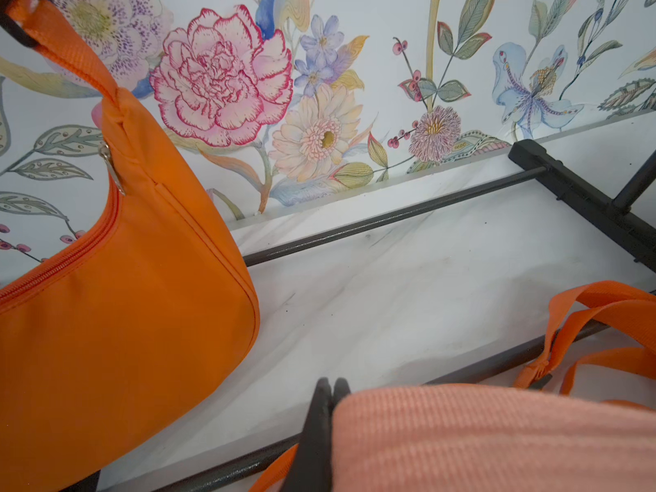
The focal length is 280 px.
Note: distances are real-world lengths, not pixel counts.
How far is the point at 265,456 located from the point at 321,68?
0.363 meters

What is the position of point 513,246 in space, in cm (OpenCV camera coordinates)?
(21.8, 0.0, 31.8)

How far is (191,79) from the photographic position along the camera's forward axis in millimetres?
293

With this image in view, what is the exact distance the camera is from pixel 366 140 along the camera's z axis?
0.397m

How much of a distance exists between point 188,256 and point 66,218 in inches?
11.29

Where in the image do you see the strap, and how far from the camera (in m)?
(654, 326), 0.200 m

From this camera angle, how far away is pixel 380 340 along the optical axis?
266 mm

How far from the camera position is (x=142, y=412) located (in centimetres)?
21.2

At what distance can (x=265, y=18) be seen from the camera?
277mm

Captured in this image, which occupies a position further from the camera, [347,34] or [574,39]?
[574,39]

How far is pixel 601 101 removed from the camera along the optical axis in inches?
18.67

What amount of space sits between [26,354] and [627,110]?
872mm

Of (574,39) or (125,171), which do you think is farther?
(574,39)

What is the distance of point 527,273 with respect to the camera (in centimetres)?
29.5

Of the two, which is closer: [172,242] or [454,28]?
[172,242]

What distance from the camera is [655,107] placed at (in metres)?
0.502

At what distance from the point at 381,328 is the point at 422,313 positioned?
0.145 ft

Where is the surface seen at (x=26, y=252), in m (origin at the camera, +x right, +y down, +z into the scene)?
(-0.394, 0.008, 0.370)
